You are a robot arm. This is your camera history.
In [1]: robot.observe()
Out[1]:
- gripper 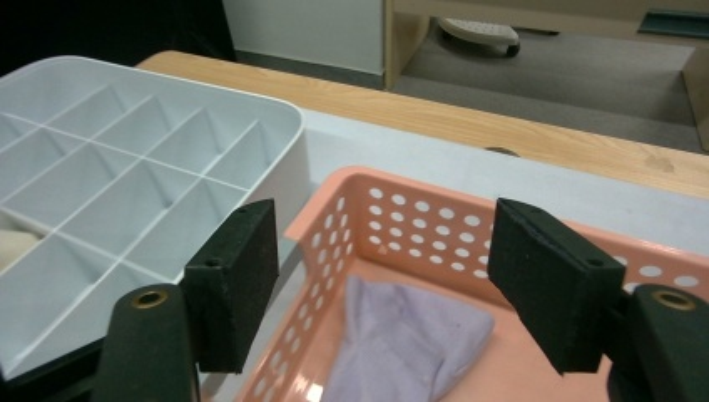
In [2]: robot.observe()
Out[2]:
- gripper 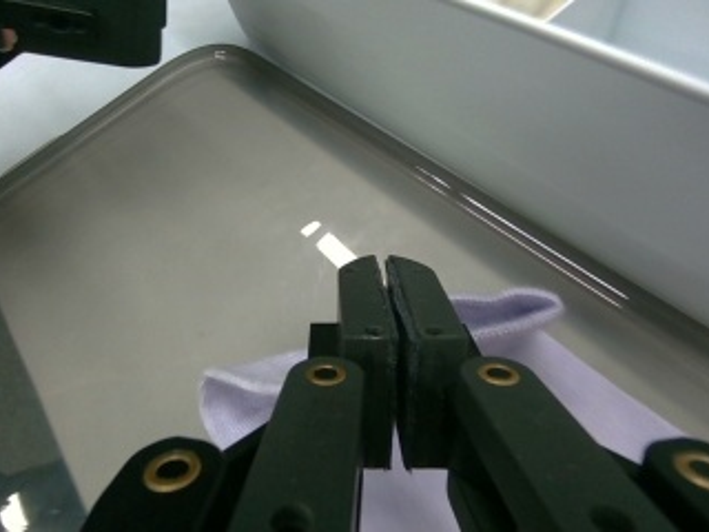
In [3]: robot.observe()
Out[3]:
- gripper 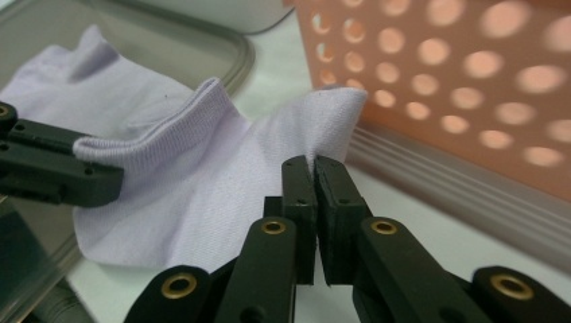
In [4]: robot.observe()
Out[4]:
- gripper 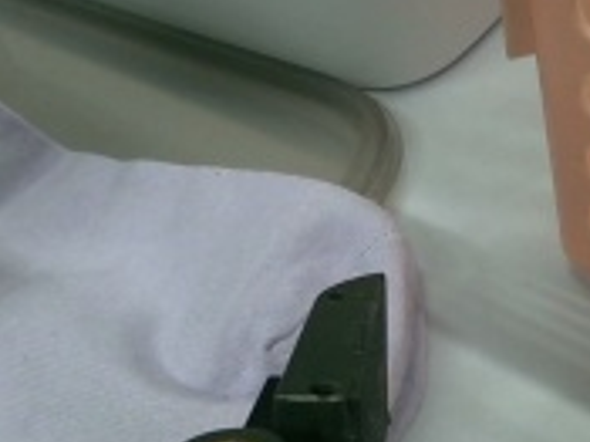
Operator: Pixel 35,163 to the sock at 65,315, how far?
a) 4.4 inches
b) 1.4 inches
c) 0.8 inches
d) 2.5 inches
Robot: d) 2.5 inches
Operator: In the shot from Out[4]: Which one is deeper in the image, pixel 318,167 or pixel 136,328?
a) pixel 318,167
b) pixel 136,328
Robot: a) pixel 318,167
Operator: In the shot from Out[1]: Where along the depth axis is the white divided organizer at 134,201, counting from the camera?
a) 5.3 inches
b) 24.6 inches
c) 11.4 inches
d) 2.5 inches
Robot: c) 11.4 inches
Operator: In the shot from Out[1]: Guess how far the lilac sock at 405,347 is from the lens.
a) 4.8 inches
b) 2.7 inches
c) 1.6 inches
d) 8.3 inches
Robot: d) 8.3 inches
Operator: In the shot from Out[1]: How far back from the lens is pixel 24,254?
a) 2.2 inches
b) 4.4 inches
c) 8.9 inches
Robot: c) 8.9 inches
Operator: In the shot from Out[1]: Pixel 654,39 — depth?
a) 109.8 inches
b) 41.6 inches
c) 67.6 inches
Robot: b) 41.6 inches
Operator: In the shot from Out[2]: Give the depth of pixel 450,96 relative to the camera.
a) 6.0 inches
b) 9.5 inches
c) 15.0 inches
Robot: a) 6.0 inches
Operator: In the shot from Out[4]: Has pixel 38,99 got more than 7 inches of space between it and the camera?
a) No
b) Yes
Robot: b) Yes
